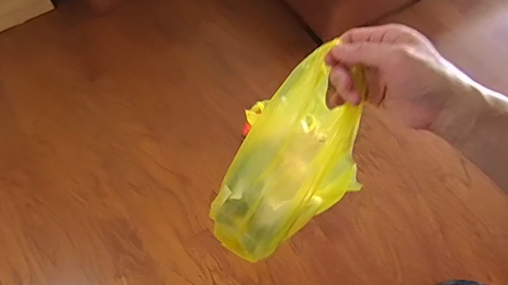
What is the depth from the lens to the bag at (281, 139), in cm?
51.5
